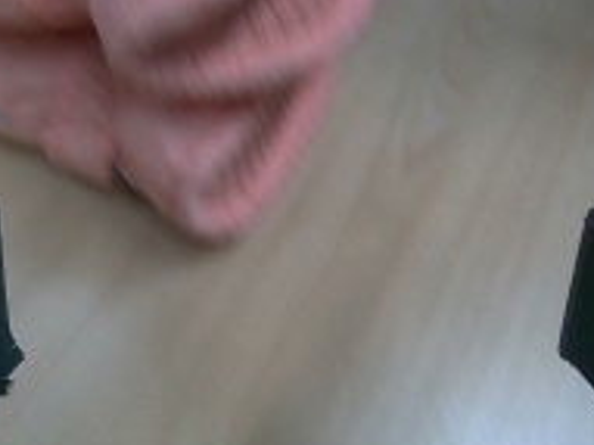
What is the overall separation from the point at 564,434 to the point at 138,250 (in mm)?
127

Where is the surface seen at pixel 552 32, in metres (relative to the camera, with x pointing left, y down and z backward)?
(-0.104, -0.079, -0.291)

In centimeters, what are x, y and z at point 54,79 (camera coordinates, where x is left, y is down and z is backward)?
(6.9, -4.1, -18.6)

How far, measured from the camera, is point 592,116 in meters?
0.264

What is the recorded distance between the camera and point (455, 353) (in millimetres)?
195

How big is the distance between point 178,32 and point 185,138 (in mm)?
33

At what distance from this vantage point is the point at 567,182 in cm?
24.2

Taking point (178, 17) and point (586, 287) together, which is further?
point (178, 17)

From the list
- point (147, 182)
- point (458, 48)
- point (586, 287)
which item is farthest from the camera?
point (458, 48)

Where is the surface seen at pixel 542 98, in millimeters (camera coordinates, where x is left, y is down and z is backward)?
(-92, -47, -266)

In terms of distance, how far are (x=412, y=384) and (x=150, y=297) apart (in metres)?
0.075

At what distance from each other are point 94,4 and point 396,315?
0.385 feet

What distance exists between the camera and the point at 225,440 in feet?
0.553

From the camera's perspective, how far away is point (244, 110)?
0.563 ft

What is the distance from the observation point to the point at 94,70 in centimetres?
18.5

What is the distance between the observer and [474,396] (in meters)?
0.188

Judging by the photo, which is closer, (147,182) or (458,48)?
(147,182)

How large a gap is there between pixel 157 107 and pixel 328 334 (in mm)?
78

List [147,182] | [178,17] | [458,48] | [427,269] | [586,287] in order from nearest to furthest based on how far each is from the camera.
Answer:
[586,287], [178,17], [147,182], [427,269], [458,48]

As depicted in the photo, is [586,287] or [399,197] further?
[399,197]

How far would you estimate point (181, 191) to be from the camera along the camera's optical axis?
17.6cm

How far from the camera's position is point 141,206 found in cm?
20.5

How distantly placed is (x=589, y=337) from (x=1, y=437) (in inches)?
5.23
